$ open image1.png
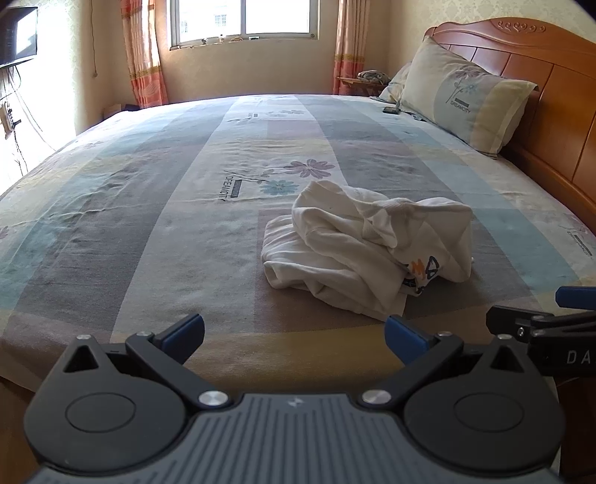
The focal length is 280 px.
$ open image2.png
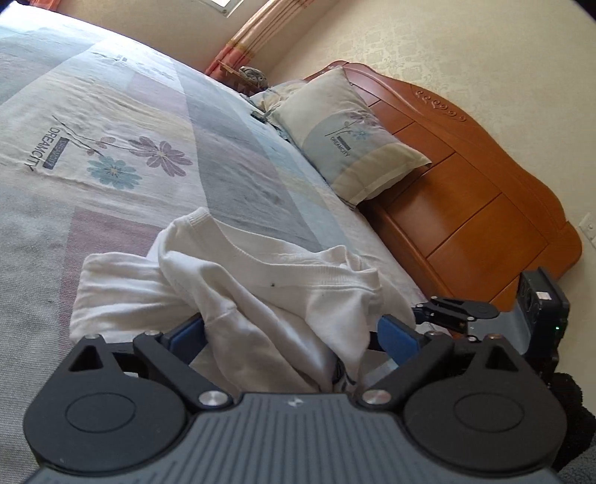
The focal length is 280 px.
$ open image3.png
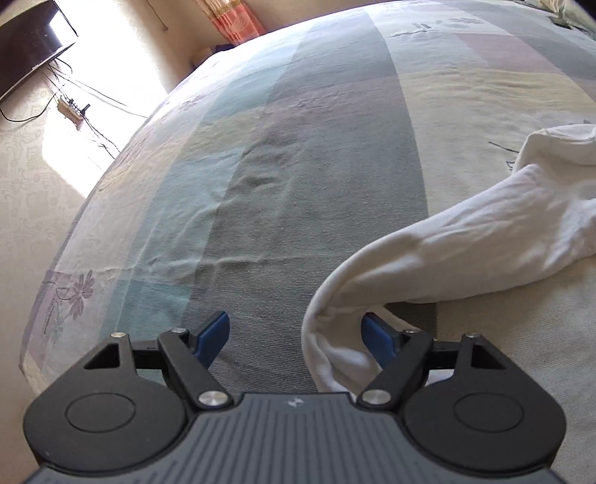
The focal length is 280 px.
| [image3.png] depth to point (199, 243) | 0.309 m. |
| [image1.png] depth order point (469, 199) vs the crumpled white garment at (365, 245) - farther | Point (469, 199). |
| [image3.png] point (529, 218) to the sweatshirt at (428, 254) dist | 0.077 m. |
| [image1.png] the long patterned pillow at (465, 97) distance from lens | 0.751 m. |
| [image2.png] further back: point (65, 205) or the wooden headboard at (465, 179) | The wooden headboard at (465, 179). |
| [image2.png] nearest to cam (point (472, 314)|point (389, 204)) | Point (472, 314). |
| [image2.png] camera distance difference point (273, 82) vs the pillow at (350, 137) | 1.222 m. |
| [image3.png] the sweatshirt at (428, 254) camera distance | 0.149 m. |
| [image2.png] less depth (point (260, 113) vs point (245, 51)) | Point (260, 113). |
